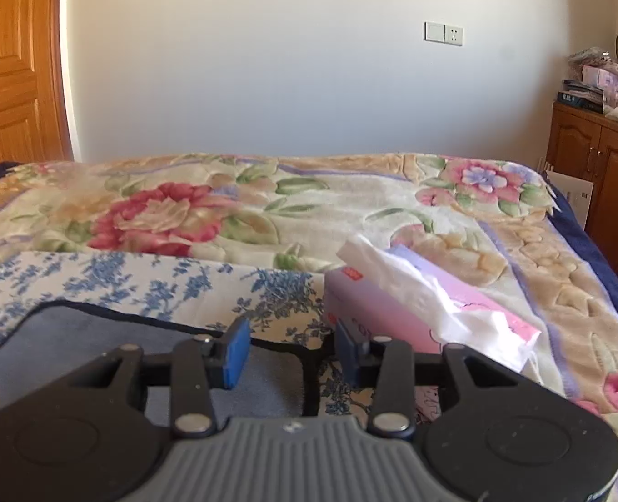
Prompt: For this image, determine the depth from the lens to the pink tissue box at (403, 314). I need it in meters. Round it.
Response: 0.21 m.

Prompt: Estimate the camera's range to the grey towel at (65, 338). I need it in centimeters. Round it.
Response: 24 cm.

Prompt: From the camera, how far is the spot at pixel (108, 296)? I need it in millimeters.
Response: 318 mm.

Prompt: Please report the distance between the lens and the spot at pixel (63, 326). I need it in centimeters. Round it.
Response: 25 cm.

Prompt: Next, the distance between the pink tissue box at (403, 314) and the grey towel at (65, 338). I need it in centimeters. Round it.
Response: 29 cm.

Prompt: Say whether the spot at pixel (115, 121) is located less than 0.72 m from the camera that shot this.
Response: No.

